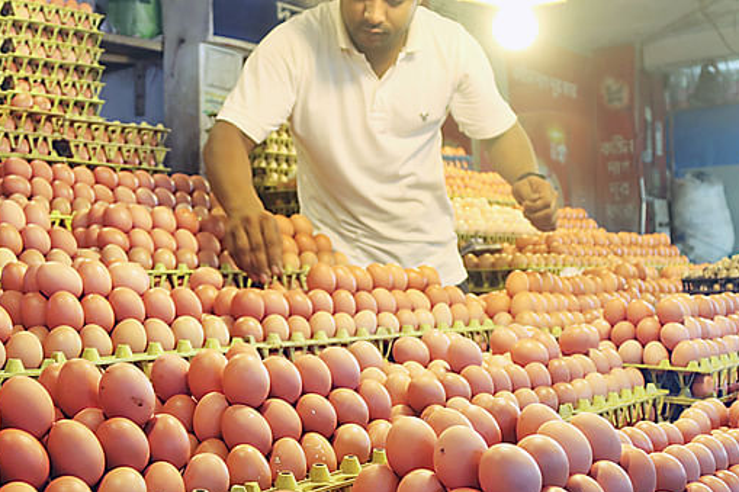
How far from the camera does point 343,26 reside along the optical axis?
3611mm

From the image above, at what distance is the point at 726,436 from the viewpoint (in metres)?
2.57

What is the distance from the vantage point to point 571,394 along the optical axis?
8.72ft

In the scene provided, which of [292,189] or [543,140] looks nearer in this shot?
[292,189]

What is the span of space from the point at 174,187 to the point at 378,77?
106 cm

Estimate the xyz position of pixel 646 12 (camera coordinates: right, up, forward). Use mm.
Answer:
(3508, 2968, 11618)

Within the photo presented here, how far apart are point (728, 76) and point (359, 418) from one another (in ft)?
45.5

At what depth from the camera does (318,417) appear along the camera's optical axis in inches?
79.0

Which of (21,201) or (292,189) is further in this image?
(292,189)

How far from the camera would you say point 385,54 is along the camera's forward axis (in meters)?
3.67

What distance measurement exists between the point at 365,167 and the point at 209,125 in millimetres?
4054

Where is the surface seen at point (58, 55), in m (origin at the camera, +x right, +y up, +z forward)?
(-1.84, 1.13, 5.22)

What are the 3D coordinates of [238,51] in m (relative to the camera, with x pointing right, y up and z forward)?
(-1.12, 1.67, 7.66)

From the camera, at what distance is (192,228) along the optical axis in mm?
3172

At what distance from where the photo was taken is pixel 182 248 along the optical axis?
119 inches

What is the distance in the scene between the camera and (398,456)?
5.43 ft

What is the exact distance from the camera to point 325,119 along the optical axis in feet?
11.9

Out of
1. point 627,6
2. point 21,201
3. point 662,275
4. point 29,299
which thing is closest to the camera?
point 29,299

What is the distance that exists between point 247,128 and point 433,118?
0.85 meters

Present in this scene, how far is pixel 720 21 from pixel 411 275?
10644mm

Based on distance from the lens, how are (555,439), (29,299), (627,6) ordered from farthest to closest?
1. (627,6)
2. (29,299)
3. (555,439)

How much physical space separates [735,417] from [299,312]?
141 cm

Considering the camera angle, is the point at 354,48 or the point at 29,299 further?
the point at 354,48
